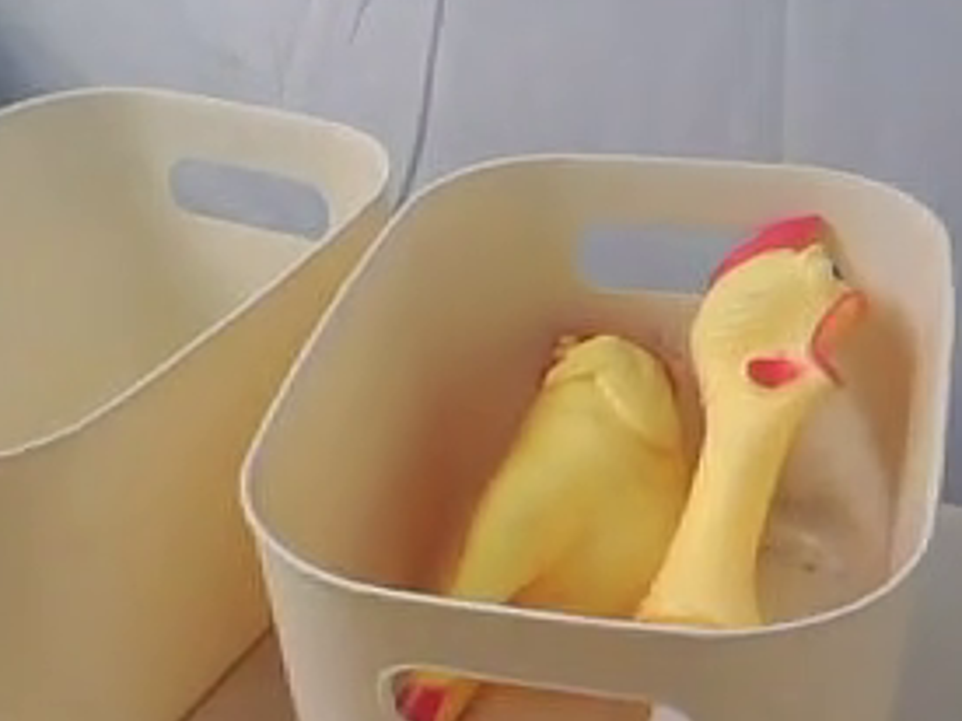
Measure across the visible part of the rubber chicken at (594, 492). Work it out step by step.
True size ≈ 5.8 cm
Edges: (510, 456), (674, 526)
Apparent size = √((674 − 510)² + (526 − 456)²) = 178 px
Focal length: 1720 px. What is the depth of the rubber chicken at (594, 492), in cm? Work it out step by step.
Distance from the camera = focal length × true size / apparent size = 1720 × 5.8 / 178 = 56.0 cm
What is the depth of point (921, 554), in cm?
40.4
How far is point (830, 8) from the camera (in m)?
0.720
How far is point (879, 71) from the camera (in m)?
0.726
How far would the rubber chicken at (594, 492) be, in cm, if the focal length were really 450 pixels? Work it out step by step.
Distance from the camera = focal length × true size / apparent size = 450 × 5.8 / 178 = 14.7 cm
